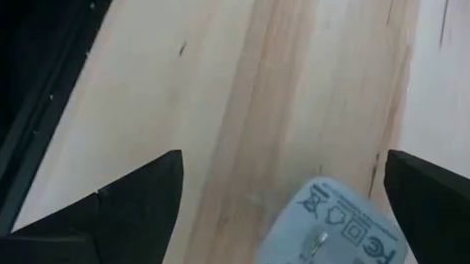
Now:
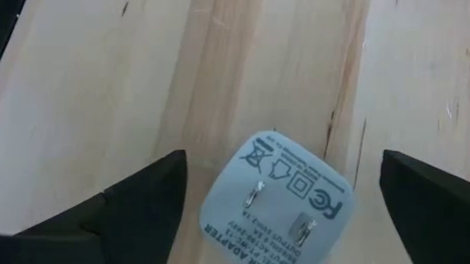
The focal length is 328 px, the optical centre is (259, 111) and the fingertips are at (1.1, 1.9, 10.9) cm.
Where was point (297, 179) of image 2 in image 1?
[351, 226]
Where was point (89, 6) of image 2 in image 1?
[150, 46]
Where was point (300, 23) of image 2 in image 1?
[345, 64]
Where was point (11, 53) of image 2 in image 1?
[81, 89]
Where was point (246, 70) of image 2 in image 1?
[293, 109]
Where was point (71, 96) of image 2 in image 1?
[132, 130]
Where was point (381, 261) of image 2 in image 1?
out of view
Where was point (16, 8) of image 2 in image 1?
[86, 47]
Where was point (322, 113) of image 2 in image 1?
[367, 154]
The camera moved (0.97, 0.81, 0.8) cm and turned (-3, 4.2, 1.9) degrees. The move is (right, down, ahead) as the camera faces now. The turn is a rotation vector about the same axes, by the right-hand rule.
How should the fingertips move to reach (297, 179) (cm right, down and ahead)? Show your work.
Same point in image 1: (351, 226)
Lens distortion: small
With the camera's turn undone = (351, 226) rotated by (3, -4.2, -1.9) degrees = (328, 203)
Parallax in x = 328 - 297 = 31 px
Pixels from centre = 328 - 259 = 69 px
Depth = (focal length * move right - pixels from centre * move ahead) / parallax = (328 * 0.97 - 69 * 0.8) / 31 = (318.16 - 55.2) / 31 = 262.96 / 31 = 8.5 cm
Right of the camera = (x - centre x) * depth / focal length = (297 - 259) * 8.5 / 328 = 1.0 cm
Down from the camera = (y - centre y) * depth / focal length = (179 - 111) * 8.5 / 328 = 1.8 cm
From the fingertips = (right, down, depth) - fingertips = (1.0, 1.8, 8.5) - (1.1, 1.9, 10.9) = (-0.1, -0.1, -2.4) cm
Between the fingers? yes
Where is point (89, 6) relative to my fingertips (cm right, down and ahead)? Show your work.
Same point in image 1: (150, 46)
Lens distortion: small
With the camera's turn undone = (150, 46) rotated by (3, -4.2, -1.9) degrees = (119, 30)
Parallax in x = 119 - 89 = 30 px
Pixels from centre = 119 - 259 = -140 px
Depth = (focal length * move right - pixels from centre * move ahead) / parallax = (328 * 0.97 - (-140) * 0.8) / 30 = (318.16 - (-112)) / 30 = 430.16 / 30 = 14.3 cm
Right of the camera = (x - centre x) * depth / focal length = (89 - 259) * 14.3 / 328 = -7.4 cm
Down from the camera = (y - centre y) * depth / focal length = (6 - 111) * 14.3 / 328 = -4.6 cm
From the fingertips = (right, down, depth) - fingertips = (-7.4, -4.6, 14.3) - (1.1, 1.9, 10.9) = (-8.5, -6.5, 3.4) cm
Between the fingers? no
